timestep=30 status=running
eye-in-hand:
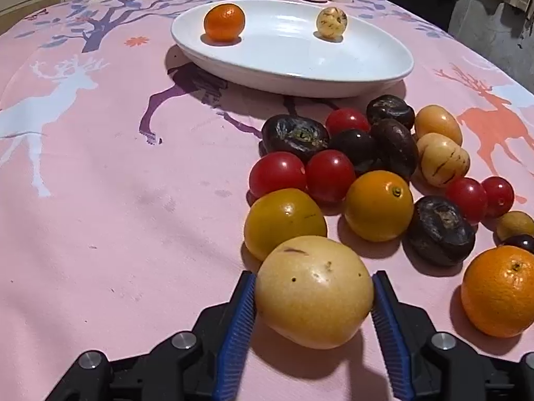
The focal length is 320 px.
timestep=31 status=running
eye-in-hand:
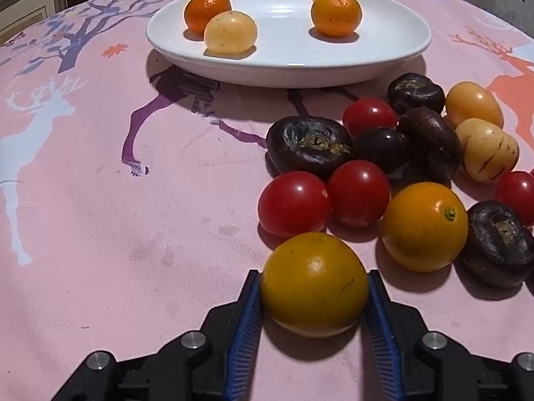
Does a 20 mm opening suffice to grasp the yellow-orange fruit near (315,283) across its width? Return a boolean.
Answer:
false
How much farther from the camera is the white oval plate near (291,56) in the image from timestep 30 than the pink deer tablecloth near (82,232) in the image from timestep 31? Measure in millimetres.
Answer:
185 mm
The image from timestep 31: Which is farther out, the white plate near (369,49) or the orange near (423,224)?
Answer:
the white plate
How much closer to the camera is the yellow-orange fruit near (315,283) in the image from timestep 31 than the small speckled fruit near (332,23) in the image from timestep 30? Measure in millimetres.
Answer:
258 mm
